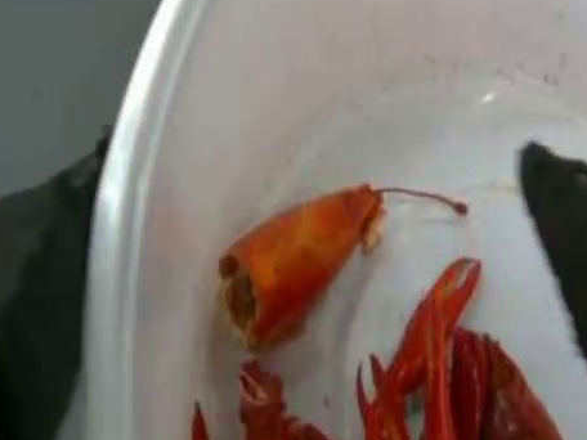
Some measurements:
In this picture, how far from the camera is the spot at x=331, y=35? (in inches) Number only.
7.2
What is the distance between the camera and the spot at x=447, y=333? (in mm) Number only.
183
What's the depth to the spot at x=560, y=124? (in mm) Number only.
225
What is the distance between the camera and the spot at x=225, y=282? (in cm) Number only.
17.5
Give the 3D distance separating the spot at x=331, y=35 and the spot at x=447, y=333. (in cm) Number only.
7.4
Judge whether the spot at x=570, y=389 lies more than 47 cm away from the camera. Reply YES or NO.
NO
